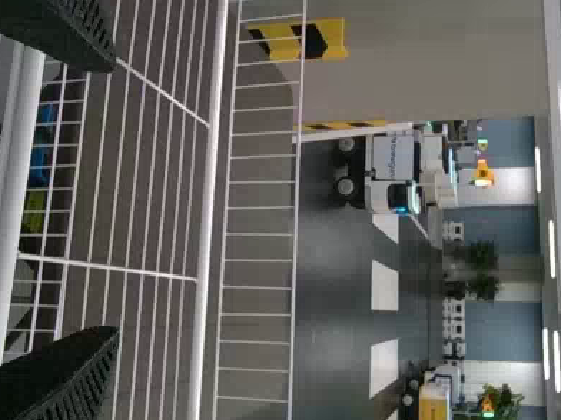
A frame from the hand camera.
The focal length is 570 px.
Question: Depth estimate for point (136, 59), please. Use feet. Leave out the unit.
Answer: 2.6

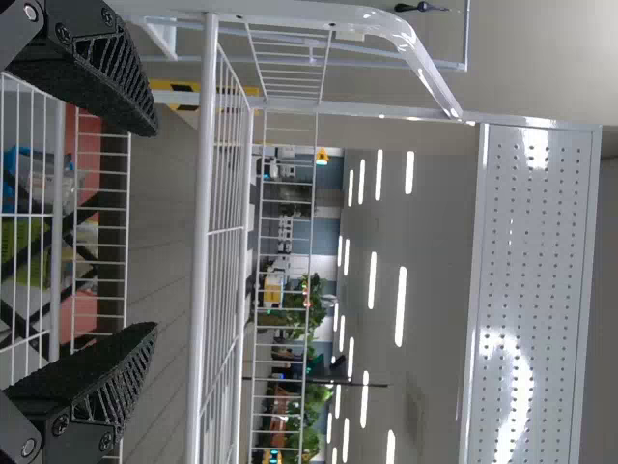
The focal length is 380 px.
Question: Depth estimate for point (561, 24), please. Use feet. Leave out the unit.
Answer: 5.0

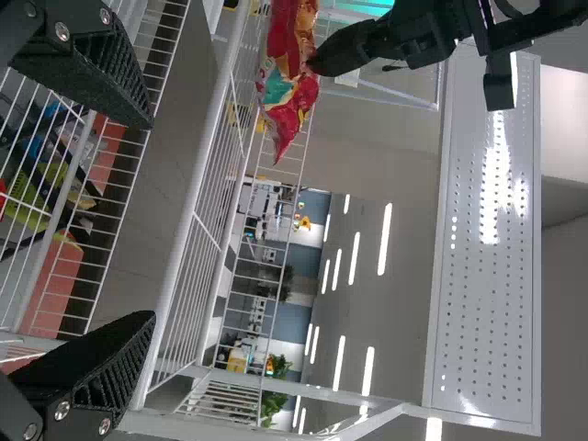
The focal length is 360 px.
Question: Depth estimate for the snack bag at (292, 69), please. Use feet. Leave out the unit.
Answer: 1.2

